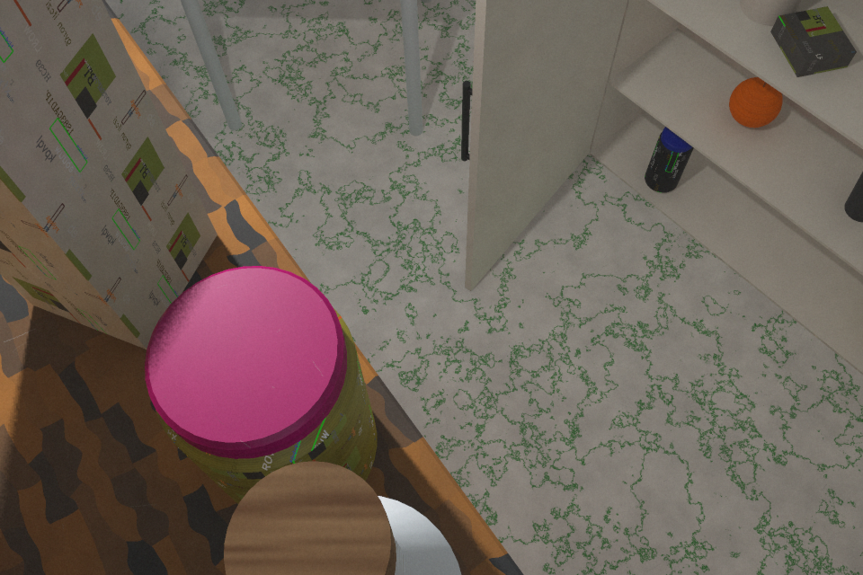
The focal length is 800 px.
**How far away from the viewer does the jar near (259, 378) sit?**
27.8cm.

**What's the spatial distance between point (216, 540) and point (368, 232)?**
120.5cm.

**Tell me how far into the scene point (94, 45) sits, measured from the camera.**
30.1cm.

**Who's closer to the camera, point (257, 419) or point (216, 540)?**
Point (257, 419).

